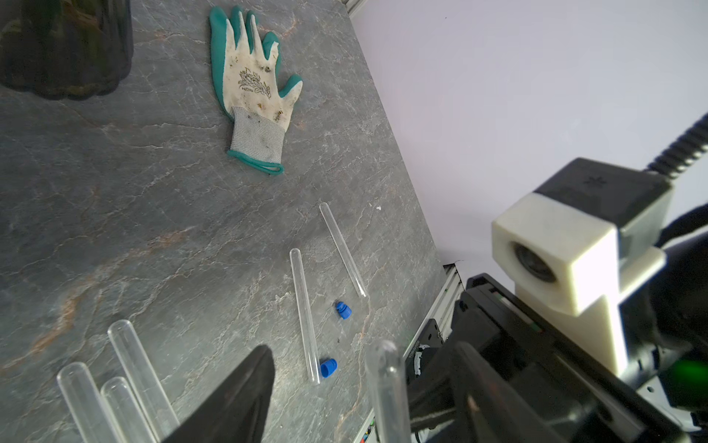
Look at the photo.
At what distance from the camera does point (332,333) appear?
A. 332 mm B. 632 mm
A
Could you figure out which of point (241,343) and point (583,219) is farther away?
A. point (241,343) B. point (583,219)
A
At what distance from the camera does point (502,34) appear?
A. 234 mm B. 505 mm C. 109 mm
B
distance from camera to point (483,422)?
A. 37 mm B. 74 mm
B
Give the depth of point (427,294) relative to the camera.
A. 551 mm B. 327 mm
A
